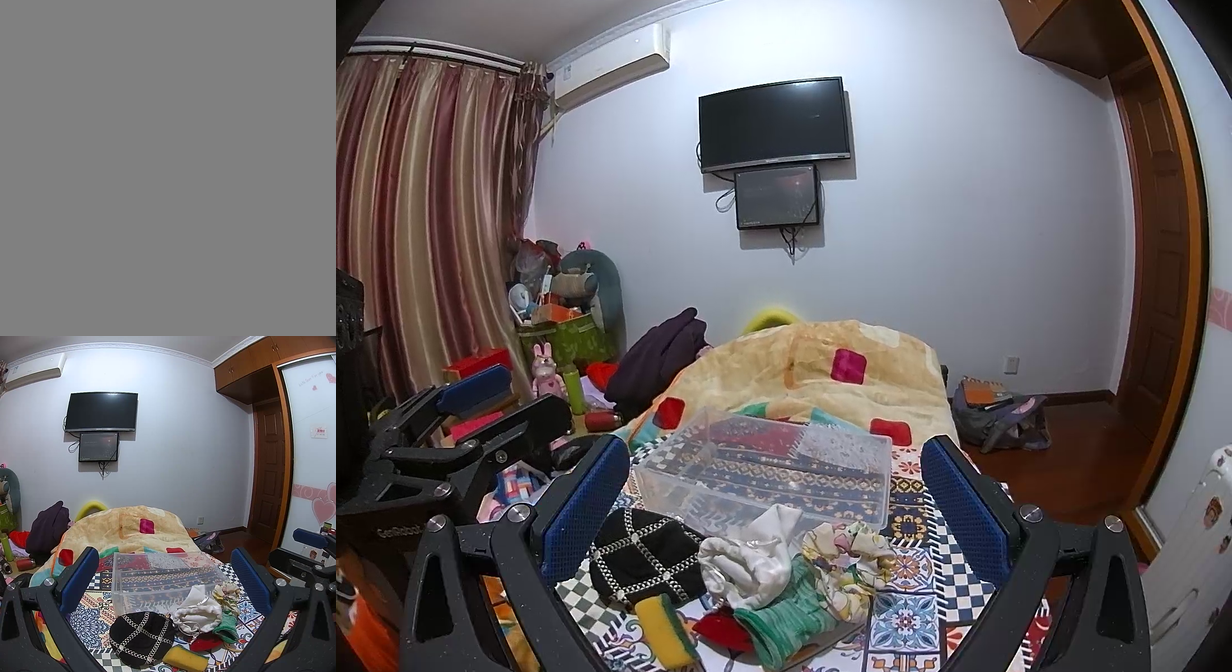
Q1. Depth check: is the black cap at (x=142, y=633) in front of the point at (x=43, y=433) from the camera's point of view?
(1) Yes
(2) No
A1. (1) Yes

Q2. Between the point at (x=210, y=546) and the point at (x=207, y=493), what's closest to the camera?
(1) the point at (x=210, y=546)
(2) the point at (x=207, y=493)
A2. (1) the point at (x=210, y=546)

Q3. Checking: how far is the point at (x=259, y=422) from my camera right now?
(1) 6.2 ft
(2) 11.5 ft
(3) 3.3 ft
A3. (1) 6.2 ft

Q4. How far away does the point at (x=290, y=424) sit from the point where this was shot?
(1) 3.0 ft
(2) 1.4 ft
A4. (1) 3.0 ft

